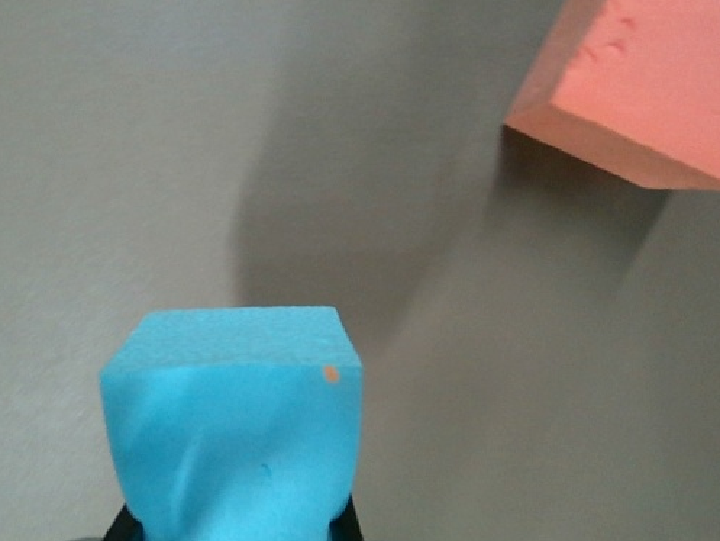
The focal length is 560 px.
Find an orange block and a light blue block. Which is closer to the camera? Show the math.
Orange block: at (628, 89), depth ≈ 15.2 cm
Light blue block: at (232, 403), depth ≈ 12.0 cm
Depths: 12.0 < 15.2
Closer: light blue block
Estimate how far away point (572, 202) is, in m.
0.221
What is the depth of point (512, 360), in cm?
24.1
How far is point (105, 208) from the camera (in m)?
0.220
